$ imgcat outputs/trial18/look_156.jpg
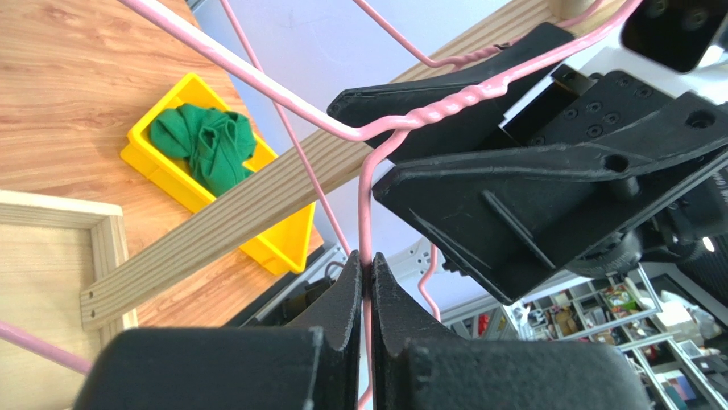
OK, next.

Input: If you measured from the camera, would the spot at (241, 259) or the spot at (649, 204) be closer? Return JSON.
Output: {"estimate": "spot at (649, 204)"}
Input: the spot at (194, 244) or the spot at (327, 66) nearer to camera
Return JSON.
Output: {"estimate": "spot at (194, 244)"}
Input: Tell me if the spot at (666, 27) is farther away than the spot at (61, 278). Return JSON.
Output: {"estimate": false}
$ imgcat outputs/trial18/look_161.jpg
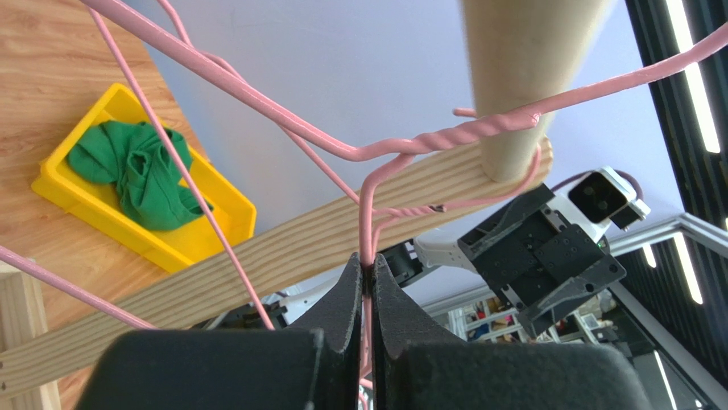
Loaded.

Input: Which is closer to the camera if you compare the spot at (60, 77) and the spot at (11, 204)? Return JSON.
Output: {"estimate": "spot at (11, 204)"}
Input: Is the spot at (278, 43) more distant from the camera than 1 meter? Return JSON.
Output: {"estimate": false}
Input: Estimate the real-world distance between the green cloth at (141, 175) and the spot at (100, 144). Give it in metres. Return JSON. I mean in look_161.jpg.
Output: {"estimate_m": 0.077}
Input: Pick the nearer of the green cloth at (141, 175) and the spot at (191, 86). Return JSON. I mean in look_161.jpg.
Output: {"estimate": "green cloth at (141, 175)"}
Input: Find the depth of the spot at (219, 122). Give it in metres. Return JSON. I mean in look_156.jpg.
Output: {"estimate_m": 0.684}
